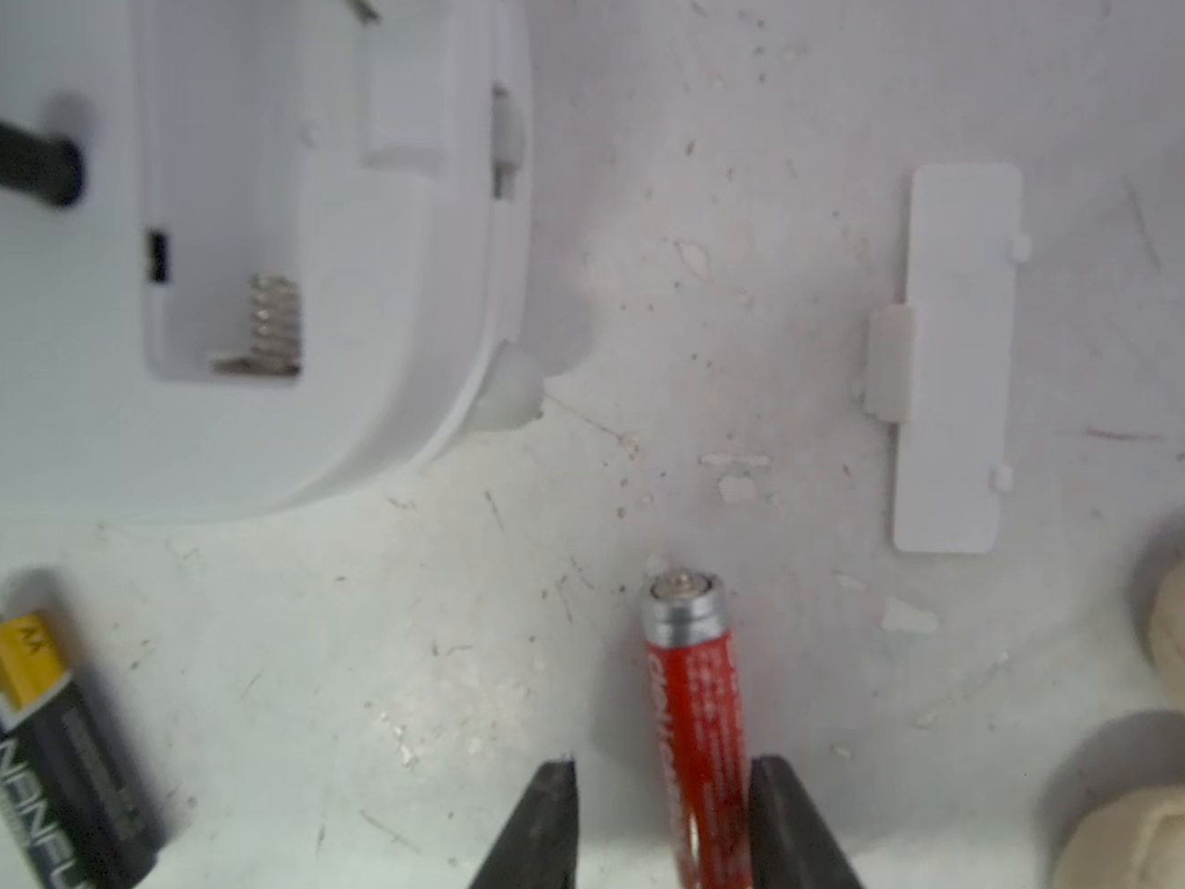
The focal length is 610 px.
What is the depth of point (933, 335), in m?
0.10
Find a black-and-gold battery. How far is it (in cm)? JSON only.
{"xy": [47, 763], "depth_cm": 10.1}
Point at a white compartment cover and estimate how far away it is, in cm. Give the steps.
Location: (950, 360)
Opposite edges: (867, 349), (1010, 364)
Size in pixels = sqrt((1010 - 867)**2 + (364 - 349)**2) = 144 px
Actual size ~ 2.4 cm
Depth = focal length * actual size / size in pixels = 610 * 2.4 / 144 = 10.2 cm
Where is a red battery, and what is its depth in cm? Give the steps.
Location: (692, 745)
Opposite edges: (661, 741), (744, 729)
Size in pixels = sqrt((744 - 661)**2 + (741 - 729)**2) = 84 px
Actual size ~ 1.3 cm
Depth = focal length * actual size / size in pixels = 610 * 1.3 / 84 = 9.4 cm
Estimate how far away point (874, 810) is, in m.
0.11
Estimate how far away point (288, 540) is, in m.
0.11
